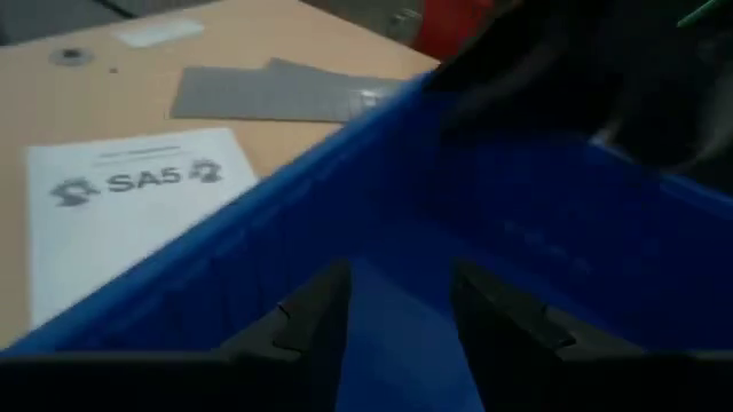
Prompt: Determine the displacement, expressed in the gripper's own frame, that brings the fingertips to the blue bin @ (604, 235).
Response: right: 22.9 centimetres, down: 9.8 centimetres, forward: 24.8 centimetres

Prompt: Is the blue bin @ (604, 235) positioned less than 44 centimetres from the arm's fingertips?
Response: yes

